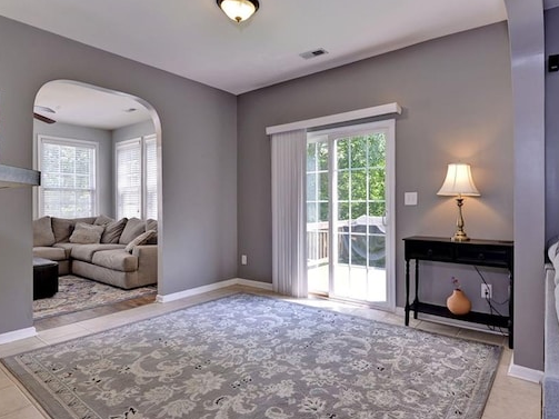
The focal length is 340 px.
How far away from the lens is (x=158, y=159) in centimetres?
408

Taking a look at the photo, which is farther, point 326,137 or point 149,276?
point 149,276

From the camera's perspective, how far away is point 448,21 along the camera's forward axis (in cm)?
284

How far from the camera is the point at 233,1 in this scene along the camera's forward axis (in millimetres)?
2536

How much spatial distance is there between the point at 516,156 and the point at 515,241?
1.83 feet

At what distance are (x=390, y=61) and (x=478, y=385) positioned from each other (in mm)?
2976

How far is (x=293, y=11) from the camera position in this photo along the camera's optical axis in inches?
110

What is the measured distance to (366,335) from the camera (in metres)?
2.79

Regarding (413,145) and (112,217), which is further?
(112,217)

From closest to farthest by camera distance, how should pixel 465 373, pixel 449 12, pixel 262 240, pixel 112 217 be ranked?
pixel 465 373 < pixel 449 12 < pixel 262 240 < pixel 112 217

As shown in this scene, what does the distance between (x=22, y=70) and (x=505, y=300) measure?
178 inches

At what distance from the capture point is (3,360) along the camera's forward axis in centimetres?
258

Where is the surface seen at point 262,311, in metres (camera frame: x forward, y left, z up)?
(3.53, 0.16, -1.06)

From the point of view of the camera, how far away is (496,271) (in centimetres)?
279

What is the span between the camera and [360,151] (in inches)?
146

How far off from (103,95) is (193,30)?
2.67 m

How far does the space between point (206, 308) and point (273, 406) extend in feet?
6.51

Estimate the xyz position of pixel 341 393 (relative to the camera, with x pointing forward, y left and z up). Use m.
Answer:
(1.94, -0.37, -1.08)

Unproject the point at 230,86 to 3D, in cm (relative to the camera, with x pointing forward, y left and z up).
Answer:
(459, 62, 161)

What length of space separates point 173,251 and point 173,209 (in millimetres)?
500

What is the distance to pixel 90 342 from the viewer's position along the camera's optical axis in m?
2.85

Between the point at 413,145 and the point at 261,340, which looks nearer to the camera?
the point at 261,340

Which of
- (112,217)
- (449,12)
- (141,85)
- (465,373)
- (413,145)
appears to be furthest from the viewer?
(112,217)
